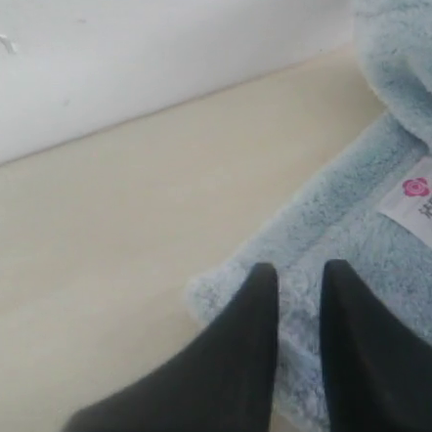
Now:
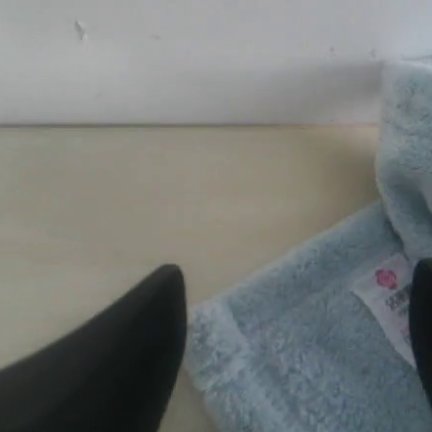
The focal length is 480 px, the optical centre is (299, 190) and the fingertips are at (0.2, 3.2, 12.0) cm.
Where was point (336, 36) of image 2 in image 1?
out of view
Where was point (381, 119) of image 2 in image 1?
[351, 18]
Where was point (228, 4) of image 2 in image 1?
out of view
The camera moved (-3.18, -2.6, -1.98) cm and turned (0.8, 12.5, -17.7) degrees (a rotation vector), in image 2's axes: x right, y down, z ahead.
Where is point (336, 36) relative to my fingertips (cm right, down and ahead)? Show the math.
In image 1: out of view, so can't triangulate
Depth ≈ 18.7 cm
Right of the camera = (x - centre x) * depth / focal length = (336 - 299) * 18.7 / 480 = 1.4 cm
Down from the camera = (y - centre y) * depth / focal length = (36 - 190) * 18.7 / 480 = -6.0 cm
From the fingertips = (right, down, depth) - fingertips = (1.4, -6.0, 18.7) - (0.2, 3.2, 12.0) = (1.2, -9.2, 6.7) cm
Between the fingers? no
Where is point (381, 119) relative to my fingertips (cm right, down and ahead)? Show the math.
In image 1: (351, 18)
Lens distortion: small
Corrected for the turn = (351, 18) rotated by (-0.8, -12.5, 17.7) degrees = (296, 35)
Shift in x = 296 - 381 = -85 px
Pixels from centre = 296 - 299 = -3 px
Depth = (focal length * move right - pixels from centre * move ahead) / shift = (480 * (-3.18) - (-3) * (-1.98)) / (-85) = (-1526.4 - 5.94) / (-85) = -1532.34 / (-85) = 18.0 cm
Right of the camera = (x - centre x) * depth / focal length = (381 - 299) * 18.0 / 480 = 3.1 cm
Down from the camera = (y - centre y) * depth / focal length = (119 - 190) * 18.0 / 480 = -2.7 cm
From the fingertips = (right, down, depth) - fingertips = (3.1, -2.7, 18.0) - (0.2, 3.2, 12.0) = (2.9, -5.9, 6.0) cm
Between the fingers? no
